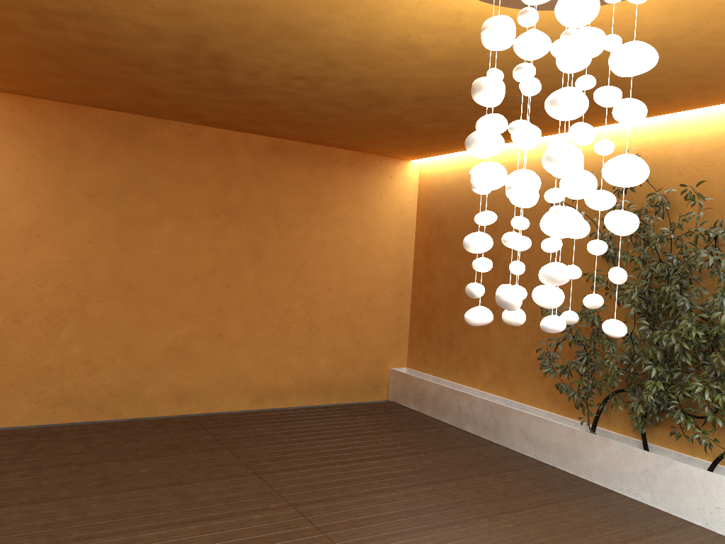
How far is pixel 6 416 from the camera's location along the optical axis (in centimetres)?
569

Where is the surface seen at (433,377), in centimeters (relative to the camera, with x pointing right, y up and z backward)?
(84, -125, -744)

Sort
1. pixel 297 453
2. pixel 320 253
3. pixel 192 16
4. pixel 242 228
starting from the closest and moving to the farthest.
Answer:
1. pixel 192 16
2. pixel 297 453
3. pixel 242 228
4. pixel 320 253

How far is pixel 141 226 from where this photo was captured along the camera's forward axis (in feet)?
20.4

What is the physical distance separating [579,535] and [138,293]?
176 inches

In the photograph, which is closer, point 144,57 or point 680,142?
point 144,57

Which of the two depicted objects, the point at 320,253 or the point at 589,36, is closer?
the point at 589,36

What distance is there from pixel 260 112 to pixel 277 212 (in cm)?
148

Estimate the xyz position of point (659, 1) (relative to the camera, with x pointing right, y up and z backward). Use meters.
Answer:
(1.38, 1.26, -2.91)

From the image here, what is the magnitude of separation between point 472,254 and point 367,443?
2411 mm

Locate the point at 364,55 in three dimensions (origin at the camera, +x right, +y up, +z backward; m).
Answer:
(0.01, 1.36, -3.95)

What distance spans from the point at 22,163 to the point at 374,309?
4056 millimetres

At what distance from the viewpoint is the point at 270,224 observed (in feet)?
22.7

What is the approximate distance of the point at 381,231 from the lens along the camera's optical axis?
7661mm

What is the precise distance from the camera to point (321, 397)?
735cm

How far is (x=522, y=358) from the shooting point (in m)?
6.26

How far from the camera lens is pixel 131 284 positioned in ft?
20.3

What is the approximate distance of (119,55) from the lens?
4269 millimetres

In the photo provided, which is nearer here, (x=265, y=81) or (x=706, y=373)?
(x=706, y=373)

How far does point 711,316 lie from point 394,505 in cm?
251

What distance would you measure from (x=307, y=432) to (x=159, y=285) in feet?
6.87

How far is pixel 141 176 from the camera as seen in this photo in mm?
6197

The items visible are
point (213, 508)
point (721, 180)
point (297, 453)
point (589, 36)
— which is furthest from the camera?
point (297, 453)
